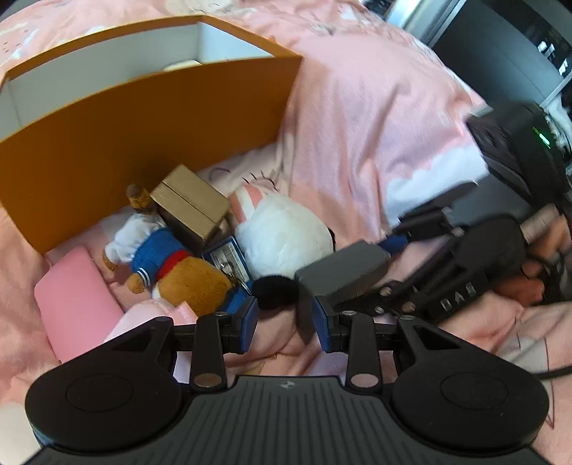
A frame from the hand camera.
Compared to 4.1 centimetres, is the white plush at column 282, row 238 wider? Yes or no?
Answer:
Yes.
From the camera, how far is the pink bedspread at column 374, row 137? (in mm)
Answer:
256
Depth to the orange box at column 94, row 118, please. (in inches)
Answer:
5.1
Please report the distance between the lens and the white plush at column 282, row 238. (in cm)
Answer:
20.5
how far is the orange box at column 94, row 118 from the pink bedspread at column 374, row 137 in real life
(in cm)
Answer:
25.6
